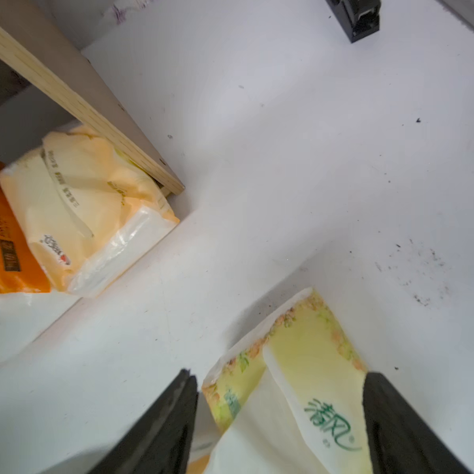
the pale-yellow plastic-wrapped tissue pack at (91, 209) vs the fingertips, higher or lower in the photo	higher
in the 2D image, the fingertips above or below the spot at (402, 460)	above
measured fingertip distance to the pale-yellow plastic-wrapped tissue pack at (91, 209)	7 inches
